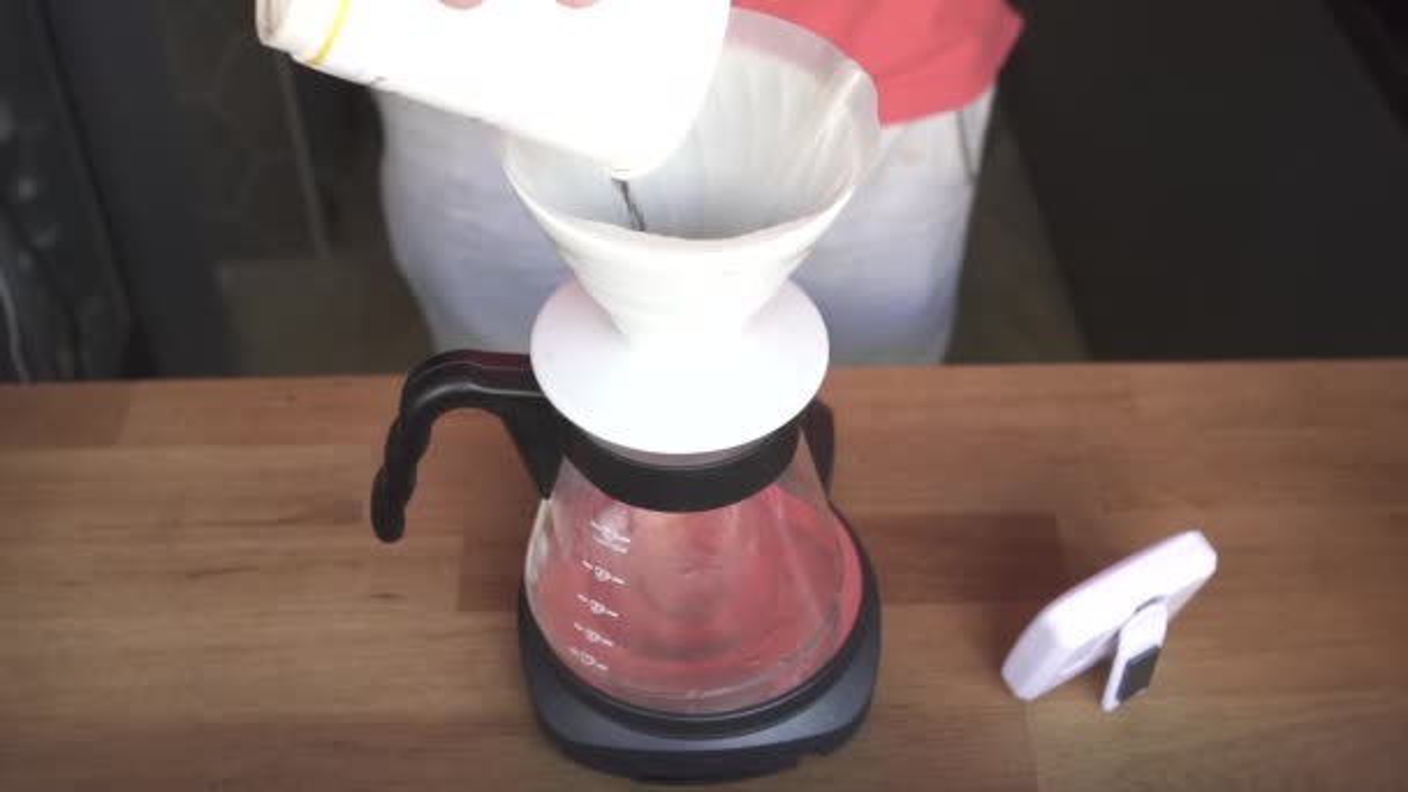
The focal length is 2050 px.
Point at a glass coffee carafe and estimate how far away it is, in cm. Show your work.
Pixel: (661, 556)
Edge pixels: (401, 418), (869, 682)
Size in the image = √((869 − 401)² + (682 − 418)²) = 537 px
Real size ≈ 19.7 cm
Distance = focal length × real size / size in the image = 2050 × 19.7 / 537 = 75.2 cm
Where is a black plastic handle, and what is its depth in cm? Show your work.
Pixel: (455, 394)
Edge pixels: (371, 487), (536, 383)
Size in the image = √((536 − 371)² + (487 − 383)²) = 195 px
Real size ≈ 6.6 cm
Distance = focal length × real size / size in the image = 2050 × 6.6 / 195 = 69.4 cm
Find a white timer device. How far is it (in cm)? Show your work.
Pixel: (1112, 621)
Edge pixels: (1015, 693), (1212, 547)
Size in the image = √((1212 − 1015)² + (693 − 547)²) = 245 px
Real size ≈ 9.0 cm
Distance = focal length × real size / size in the image = 2050 × 9.0 / 245 = 75.3 cm
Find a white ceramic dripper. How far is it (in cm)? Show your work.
Pixel: (714, 191)
Edge pixels: (589, 288), (867, 75)
Size in the image = √((867 − 589)² + (288 − 75)²) = 350 px
Real size ≈ 11.1 cm
Distance = focal length × real size / size in the image = 2050 × 11.1 / 350 = 65.0 cm
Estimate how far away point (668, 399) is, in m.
0.659
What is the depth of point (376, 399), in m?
0.881
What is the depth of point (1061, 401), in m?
0.880
